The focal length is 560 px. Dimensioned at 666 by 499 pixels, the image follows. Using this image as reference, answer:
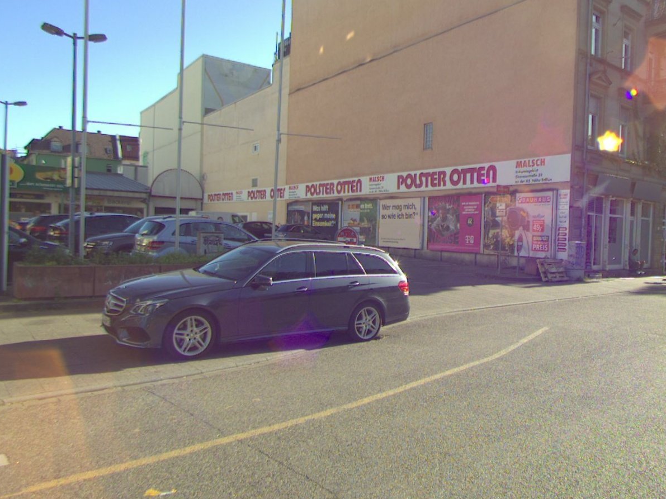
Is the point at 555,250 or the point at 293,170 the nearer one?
the point at 555,250

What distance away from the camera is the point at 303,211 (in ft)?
127

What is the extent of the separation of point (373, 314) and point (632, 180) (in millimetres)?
18560

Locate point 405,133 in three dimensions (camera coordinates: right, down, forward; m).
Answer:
(3.87, -5.89, 28.96)

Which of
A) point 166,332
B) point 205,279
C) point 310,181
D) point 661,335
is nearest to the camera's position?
point 166,332

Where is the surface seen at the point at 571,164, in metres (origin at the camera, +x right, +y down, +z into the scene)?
(9.00, -3.11, 20.32)

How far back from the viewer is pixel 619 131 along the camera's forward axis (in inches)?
876

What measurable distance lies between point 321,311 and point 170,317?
2256 millimetres

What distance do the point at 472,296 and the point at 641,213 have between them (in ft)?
47.7

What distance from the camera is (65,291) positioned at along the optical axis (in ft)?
34.1

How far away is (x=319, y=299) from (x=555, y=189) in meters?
15.5

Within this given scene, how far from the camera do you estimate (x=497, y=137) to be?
23.5m

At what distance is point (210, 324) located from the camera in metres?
7.45

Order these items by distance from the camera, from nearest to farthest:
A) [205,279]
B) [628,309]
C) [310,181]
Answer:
[205,279] < [628,309] < [310,181]

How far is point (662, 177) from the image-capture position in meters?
24.9

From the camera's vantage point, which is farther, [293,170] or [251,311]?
[293,170]

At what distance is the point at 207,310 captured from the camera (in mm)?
7360

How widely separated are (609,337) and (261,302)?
5.59 meters

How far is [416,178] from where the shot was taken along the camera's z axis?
28243mm

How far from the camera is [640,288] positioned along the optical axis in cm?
1784

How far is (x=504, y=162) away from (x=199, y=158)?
4198 centimetres

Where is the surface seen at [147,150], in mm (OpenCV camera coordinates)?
(-25585, -13228, 78933)
